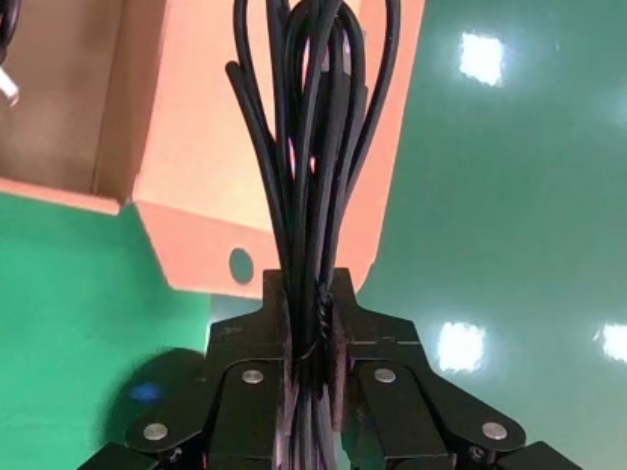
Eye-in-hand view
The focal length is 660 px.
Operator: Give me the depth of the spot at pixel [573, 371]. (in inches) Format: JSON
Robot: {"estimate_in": 26.2}
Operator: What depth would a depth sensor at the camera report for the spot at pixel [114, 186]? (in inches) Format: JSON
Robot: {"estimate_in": 14.9}
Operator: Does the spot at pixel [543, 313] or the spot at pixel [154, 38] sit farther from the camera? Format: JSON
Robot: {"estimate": "spot at pixel [543, 313]"}
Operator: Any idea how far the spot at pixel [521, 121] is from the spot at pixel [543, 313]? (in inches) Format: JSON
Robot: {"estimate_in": 7.1}
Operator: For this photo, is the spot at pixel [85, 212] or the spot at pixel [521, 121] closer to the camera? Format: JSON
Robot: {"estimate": "spot at pixel [85, 212]"}
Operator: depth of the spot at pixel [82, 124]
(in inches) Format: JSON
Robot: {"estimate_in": 15.3}
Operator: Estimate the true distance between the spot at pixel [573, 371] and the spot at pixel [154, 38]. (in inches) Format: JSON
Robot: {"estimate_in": 20.3}
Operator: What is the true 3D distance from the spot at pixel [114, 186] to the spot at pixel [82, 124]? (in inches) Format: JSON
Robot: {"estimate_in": 1.8}
